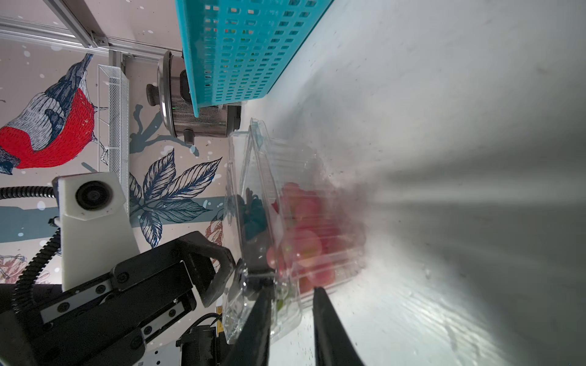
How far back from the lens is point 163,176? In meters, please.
Approximately 0.72 m.
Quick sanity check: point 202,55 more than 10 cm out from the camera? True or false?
true
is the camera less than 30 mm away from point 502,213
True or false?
false
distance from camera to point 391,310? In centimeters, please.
About 11 cm.
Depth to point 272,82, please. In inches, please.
That's 11 in.
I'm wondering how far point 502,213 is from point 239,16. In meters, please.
Straight line: 0.18 m.
